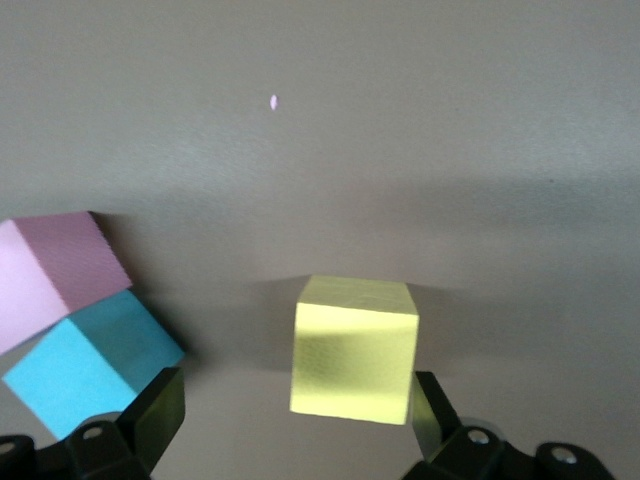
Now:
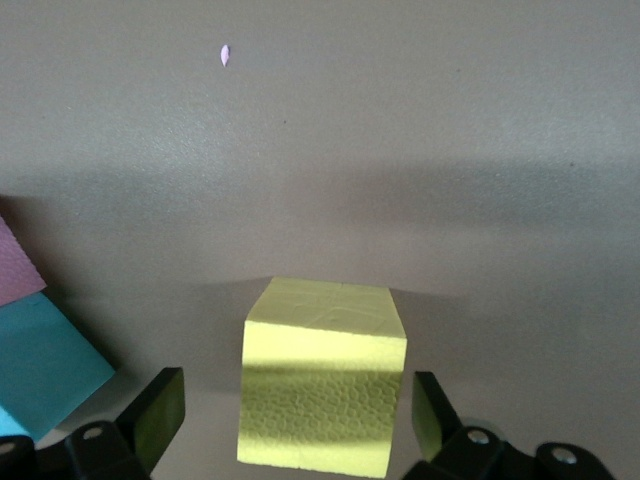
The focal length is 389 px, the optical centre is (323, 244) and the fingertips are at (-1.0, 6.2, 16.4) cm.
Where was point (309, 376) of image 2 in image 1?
[346, 344]
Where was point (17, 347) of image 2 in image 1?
[117, 329]
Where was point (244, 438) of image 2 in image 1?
[296, 393]
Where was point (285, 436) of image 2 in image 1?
[327, 391]
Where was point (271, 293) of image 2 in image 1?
[312, 286]
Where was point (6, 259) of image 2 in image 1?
[104, 263]
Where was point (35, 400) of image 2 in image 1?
[133, 368]
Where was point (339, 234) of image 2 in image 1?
[364, 240]
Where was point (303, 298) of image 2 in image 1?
[338, 289]
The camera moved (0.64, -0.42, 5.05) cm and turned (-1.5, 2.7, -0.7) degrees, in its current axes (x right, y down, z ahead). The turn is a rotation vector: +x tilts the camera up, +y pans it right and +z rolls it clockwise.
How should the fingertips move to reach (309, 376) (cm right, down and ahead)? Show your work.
Match in image 1: (346, 344)
Lens distortion: small
Without the rotation = (346, 344) rotated by (1.5, -2.7, 0.7) degrees = (326, 333)
Parallax in y = 333 - 376 = -43 px
Pixels from centre = 333 - 244 = 89 px
Depth = (focal length * move down - pixels from centre * move ahead) / parallax = (389 * (-0.42) - 89 * 5.05) / (-43) = (-163.38 - 449.45) / (-43) = -612.83 / (-43) = 14.3 cm
Right of the camera = (x - centre x) * depth / focal length = (309 - 323) * 14.3 / 389 = -0.5 cm
Down from the camera = (y - centre y) * depth / focal length = (376 - 244) * 14.3 / 389 = 4.9 cm
From the fingertips = (right, down, depth) - fingertips = (-0.5, 4.9, 14.3) - (-1.0, 6.2, 16.4) = (0.5, -1.3, -2.1) cm
Would closing now pinch that exact spot? maybe
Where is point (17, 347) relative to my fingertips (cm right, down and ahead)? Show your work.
Match in image 1: (117, 329)
Lens distortion: small
Without the rotation = (117, 329) rotated by (1.5, -2.7, 0.7) degrees = (93, 318)
Parallax in x = 93 - 17 = 76 px
Pixels from centre = 93 - 323 = -230 px
Depth = (focal length * move right - pixels from centre * move ahead) / parallax = (389 * 0.64 - (-230) * 5.05) / 76 = (248.96 - (-1161.5)) / 76 = 1410.46 / 76 = 18.6 cm
Right of the camera: about -14.8 cm
Down from the camera: about 5.0 cm
From the fingertips = (right, down, depth) - fingertips = (-14.8, 5.0, 18.6) - (-1.0, 6.2, 16.4) = (-13.8, -1.2, 2.2) cm
Would closing now pinch that exact spot? no
